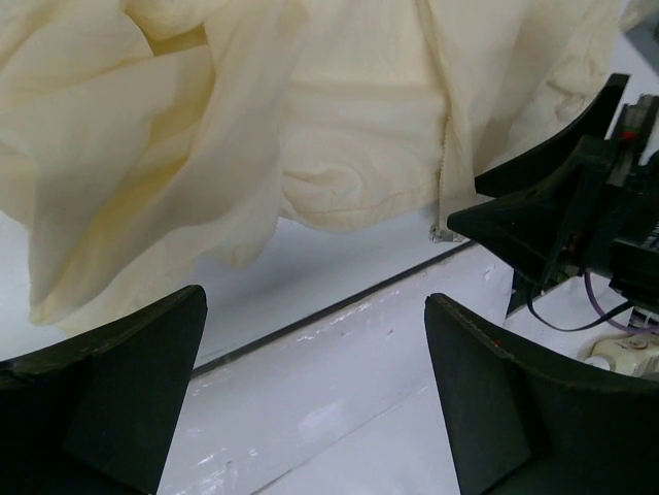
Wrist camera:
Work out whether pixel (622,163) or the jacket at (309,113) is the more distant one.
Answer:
The farther one is the jacket at (309,113).
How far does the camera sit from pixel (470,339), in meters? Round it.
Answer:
It's about 0.10 m away.
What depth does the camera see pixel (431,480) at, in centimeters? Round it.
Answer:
The camera is 53 cm from pixel (431,480).
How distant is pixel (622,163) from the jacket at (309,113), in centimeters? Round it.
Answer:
approx 17 cm
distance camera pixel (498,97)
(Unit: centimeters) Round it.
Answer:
It's 32 cm away.
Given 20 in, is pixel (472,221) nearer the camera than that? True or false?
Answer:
True
